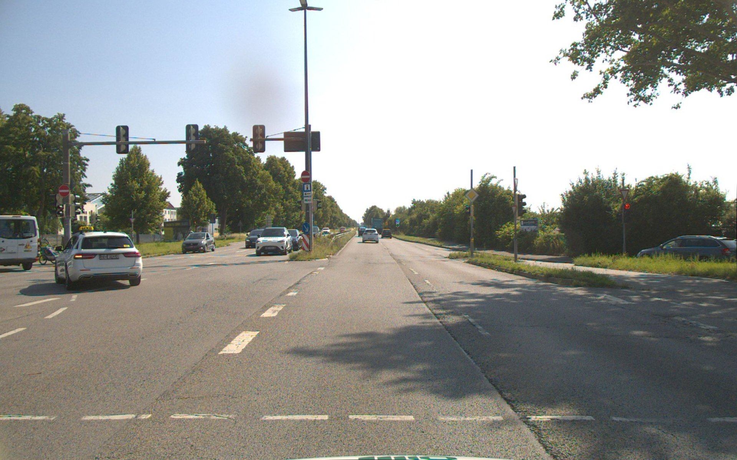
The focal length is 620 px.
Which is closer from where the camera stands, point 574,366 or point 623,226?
point 574,366

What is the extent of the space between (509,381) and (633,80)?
20654 millimetres

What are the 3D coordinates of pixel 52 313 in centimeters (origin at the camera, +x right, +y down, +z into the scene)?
(-591, 153, 1136)

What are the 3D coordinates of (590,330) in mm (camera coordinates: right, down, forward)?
(3159, 1449, 9055)

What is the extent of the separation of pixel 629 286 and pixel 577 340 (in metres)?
6.80

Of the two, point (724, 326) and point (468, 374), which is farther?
point (724, 326)

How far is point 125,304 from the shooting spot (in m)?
12.6

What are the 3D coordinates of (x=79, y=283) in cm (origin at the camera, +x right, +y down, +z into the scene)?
(-761, 141, 1600)

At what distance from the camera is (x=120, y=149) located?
31585mm

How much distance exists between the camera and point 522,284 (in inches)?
635

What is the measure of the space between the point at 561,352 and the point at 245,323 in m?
4.84

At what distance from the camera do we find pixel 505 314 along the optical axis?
35.2ft

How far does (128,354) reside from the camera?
751 centimetres

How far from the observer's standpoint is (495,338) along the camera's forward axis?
8.38 metres

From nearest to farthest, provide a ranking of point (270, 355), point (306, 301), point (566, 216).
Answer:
1. point (270, 355)
2. point (306, 301)
3. point (566, 216)

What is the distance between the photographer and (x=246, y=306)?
38.8ft

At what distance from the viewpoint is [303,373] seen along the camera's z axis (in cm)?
646

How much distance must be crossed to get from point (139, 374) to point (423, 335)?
3.82 metres

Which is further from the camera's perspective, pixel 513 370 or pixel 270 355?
pixel 270 355

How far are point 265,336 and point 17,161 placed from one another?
58481mm

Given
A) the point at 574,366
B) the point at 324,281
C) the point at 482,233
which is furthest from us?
the point at 482,233

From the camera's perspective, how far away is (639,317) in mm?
10272

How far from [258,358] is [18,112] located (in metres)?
62.7
